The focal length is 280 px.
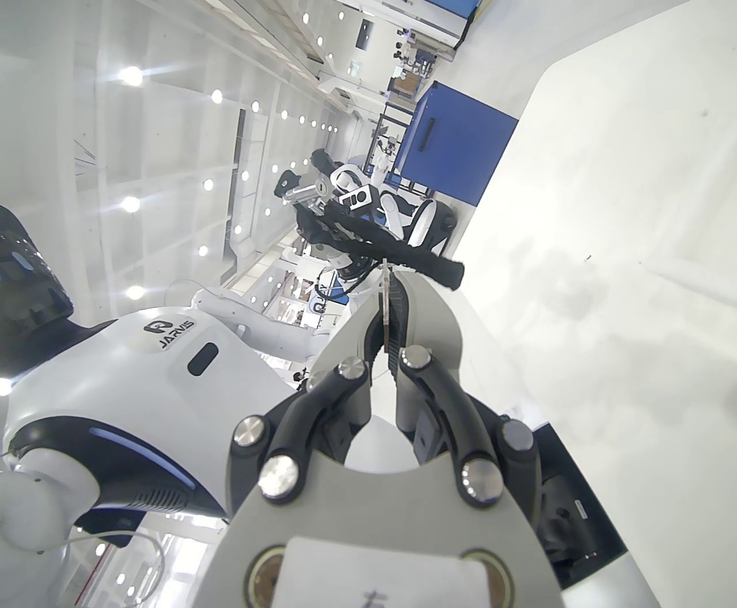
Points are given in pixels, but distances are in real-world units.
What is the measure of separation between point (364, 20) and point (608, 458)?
790.7 cm

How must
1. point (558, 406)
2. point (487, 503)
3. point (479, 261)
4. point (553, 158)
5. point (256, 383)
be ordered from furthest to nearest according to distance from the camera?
point (479, 261), point (553, 158), point (256, 383), point (558, 406), point (487, 503)

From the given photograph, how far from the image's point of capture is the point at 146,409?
32.5 cm

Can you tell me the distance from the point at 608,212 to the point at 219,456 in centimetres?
64.1

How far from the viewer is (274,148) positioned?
234.81 inches

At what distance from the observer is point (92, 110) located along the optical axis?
2668mm

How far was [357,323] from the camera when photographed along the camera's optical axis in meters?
0.109

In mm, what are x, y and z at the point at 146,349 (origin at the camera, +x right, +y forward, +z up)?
(-321, 369, -88)

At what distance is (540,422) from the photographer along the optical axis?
66.7 cm

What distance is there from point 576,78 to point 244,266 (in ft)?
20.857

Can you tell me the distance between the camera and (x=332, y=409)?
0.259 feet

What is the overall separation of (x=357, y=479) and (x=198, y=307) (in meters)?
0.679

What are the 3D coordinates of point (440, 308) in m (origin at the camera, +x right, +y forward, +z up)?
(0.026, 0.106, -0.008)

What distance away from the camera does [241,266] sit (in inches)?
234.49

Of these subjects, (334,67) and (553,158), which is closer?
(553,158)

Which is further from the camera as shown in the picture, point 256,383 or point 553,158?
point 553,158

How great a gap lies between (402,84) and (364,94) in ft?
4.377

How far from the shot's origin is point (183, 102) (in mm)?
3708

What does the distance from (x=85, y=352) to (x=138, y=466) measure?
17.5 centimetres

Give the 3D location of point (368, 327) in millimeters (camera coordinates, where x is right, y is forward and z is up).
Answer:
(-2, 107, -16)

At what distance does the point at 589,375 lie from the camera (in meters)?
0.330

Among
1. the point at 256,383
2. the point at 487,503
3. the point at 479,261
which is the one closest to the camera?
the point at 487,503

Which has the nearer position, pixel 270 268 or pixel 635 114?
pixel 635 114
